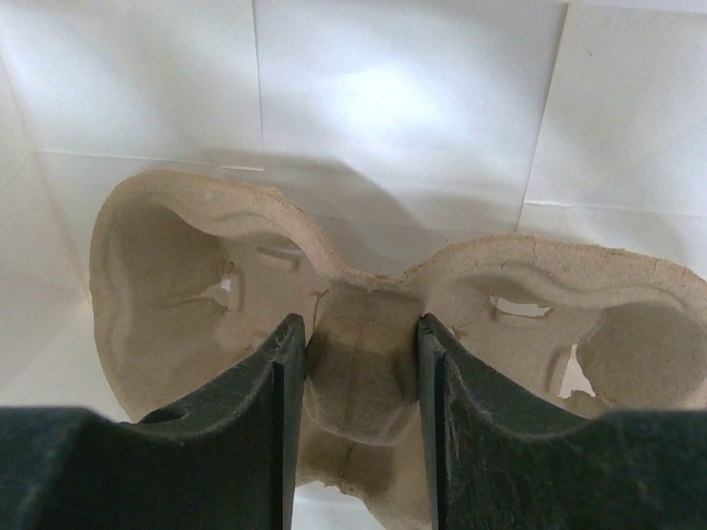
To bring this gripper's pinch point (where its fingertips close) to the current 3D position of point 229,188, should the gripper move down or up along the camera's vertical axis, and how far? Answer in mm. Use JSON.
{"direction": "up", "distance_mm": 40}

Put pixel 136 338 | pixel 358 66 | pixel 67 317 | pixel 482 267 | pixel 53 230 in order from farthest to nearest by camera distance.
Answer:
1. pixel 67 317
2. pixel 53 230
3. pixel 136 338
4. pixel 358 66
5. pixel 482 267

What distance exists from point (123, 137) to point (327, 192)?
0.263 feet

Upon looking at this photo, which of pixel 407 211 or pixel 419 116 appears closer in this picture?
pixel 419 116

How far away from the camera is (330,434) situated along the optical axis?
0.152 meters

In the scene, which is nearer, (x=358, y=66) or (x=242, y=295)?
(x=358, y=66)

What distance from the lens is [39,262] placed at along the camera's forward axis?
22.5 cm

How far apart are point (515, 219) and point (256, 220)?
9.8 centimetres

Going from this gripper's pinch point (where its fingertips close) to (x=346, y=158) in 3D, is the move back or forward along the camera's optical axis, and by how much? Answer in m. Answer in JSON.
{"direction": "forward", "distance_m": 0.027}

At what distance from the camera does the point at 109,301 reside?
175 millimetres

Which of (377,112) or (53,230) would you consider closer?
(377,112)

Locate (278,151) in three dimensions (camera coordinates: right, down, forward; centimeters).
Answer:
(-2.7, -4.2, 17.9)

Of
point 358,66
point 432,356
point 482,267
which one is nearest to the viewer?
point 432,356

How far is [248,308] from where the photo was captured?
0.202 metres

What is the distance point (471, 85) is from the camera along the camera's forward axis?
0.157 m

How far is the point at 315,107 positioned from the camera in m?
0.168

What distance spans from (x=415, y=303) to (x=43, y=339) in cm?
21.1

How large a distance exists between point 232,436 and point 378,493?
0.103 meters

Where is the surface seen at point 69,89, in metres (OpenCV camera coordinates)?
(-0.103, -0.063, 0.176)

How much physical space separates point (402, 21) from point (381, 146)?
4.1 centimetres

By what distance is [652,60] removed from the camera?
0.145 meters

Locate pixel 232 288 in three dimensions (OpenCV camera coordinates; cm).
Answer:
(-5.0, 1.0, 20.0)

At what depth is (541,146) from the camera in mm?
165

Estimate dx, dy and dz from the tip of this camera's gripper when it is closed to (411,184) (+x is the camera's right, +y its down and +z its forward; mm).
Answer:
(19, -47, 30)

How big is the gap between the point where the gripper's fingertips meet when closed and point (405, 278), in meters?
0.023

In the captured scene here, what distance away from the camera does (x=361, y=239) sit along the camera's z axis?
0.195 meters

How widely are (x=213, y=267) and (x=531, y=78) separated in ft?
0.446
